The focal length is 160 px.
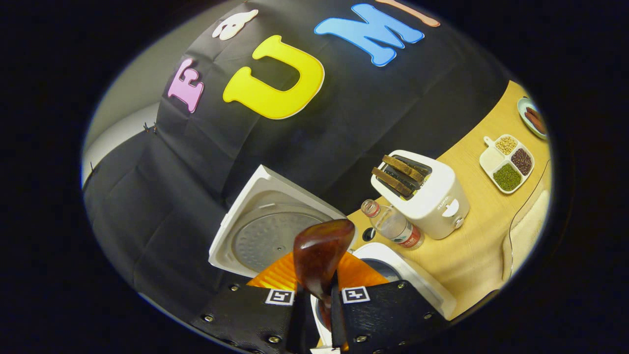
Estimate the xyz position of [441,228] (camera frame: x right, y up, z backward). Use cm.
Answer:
(24.2, -10.5, -21.8)

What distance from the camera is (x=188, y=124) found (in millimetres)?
523

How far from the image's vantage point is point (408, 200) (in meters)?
0.239

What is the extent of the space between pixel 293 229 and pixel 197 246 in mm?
972

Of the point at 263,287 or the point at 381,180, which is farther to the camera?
the point at 381,180

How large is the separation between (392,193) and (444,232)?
15.6 cm

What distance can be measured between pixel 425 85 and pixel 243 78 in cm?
60.7

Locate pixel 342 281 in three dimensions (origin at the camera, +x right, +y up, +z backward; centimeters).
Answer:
(1.7, -7.3, -7.9)

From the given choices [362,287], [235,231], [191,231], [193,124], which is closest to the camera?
[362,287]

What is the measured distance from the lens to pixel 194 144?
57.2 centimetres

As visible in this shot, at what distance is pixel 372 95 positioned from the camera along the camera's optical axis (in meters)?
0.389

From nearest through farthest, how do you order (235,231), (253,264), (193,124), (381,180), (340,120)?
(235,231)
(253,264)
(381,180)
(340,120)
(193,124)

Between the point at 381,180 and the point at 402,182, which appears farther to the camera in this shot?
the point at 381,180

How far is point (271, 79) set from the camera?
0.394 meters

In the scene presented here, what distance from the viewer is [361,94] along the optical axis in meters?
0.394

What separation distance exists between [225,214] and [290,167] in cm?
44.7

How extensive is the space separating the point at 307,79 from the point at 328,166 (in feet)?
1.109

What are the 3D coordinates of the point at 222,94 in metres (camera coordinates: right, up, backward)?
(-0.356, 0.375, -0.437)

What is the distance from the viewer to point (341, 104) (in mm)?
423

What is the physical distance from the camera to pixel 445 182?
7.23 inches

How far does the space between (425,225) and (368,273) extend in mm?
216

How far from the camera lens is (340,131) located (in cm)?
47.1

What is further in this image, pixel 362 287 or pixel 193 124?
pixel 193 124
